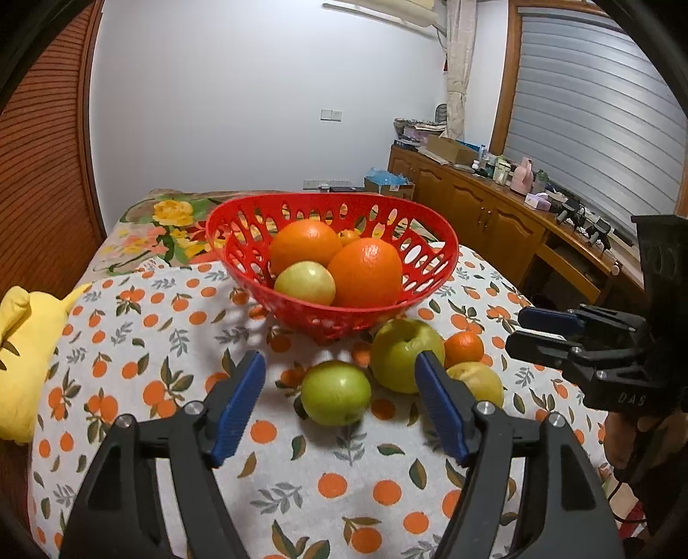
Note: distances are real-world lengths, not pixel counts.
> What's the length of the vector from the spot at pixel (300, 120) to the spot at pixel (474, 244)?
About 155 cm.
> What's the length of the vector from the spot at pixel (318, 102) to the spot at pixel (339, 69)?
About 33 cm.
> What's the length of the vector from the spot at pixel (455, 446) to the spot at pixel (496, 130)?
About 214 cm.
> am i right that the spot at pixel (318, 102) is further from camera than the spot at pixel (333, 324)
Answer yes or no.
Yes.
> Depth to the spot at pixel (496, 130), please.
About 145 cm.
> From this vantage point, how far off is the spot at pixel (300, 120)?
About 174 cm.
